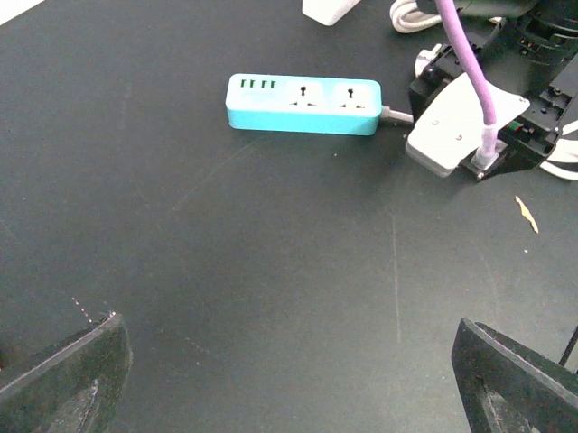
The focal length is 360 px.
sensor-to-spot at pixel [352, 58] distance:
43 cm
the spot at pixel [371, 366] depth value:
29 cm
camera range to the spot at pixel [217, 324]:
30 cm
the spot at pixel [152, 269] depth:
32 cm
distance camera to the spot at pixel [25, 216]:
35 cm
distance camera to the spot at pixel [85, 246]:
33 cm
